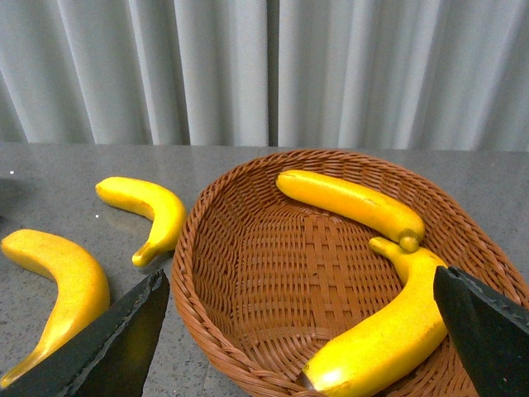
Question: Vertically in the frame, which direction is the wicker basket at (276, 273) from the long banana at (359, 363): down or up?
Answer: up

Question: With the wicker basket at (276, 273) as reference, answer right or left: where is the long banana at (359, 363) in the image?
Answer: right

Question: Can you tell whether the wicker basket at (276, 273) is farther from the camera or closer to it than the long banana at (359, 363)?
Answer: farther

